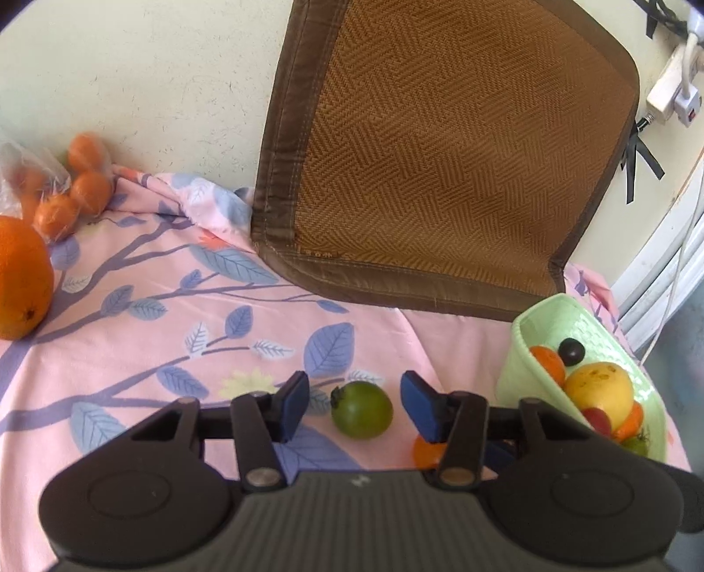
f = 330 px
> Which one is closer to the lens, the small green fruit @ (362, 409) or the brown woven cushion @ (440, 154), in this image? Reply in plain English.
The small green fruit is closer to the camera.
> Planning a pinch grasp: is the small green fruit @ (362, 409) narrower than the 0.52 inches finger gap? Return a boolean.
false
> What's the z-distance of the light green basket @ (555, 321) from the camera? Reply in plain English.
I'd estimate 10.9 inches.
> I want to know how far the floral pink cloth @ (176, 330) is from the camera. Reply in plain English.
It's 6.3 inches away.
